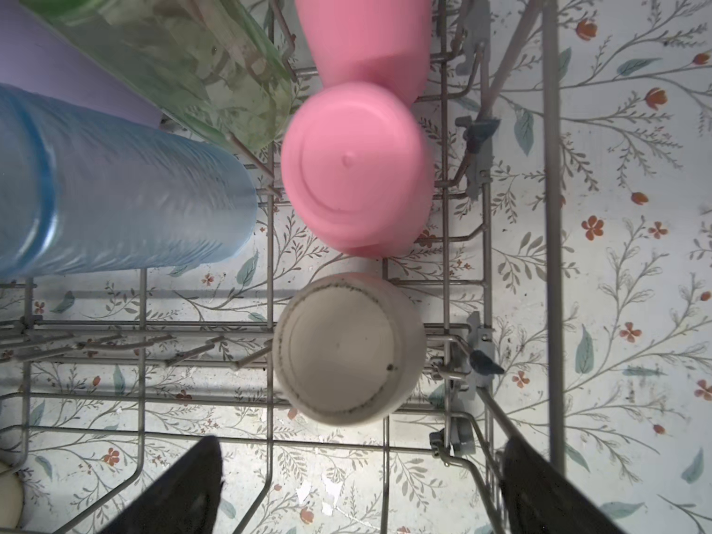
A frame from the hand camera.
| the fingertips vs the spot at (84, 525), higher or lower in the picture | higher |
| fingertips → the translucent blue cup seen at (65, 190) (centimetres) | 13.3 |
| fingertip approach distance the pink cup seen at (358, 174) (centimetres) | 6.6 |
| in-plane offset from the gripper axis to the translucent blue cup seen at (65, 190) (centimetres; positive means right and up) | -10.5, 6.2 |
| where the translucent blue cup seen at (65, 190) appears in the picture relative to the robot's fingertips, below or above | above |
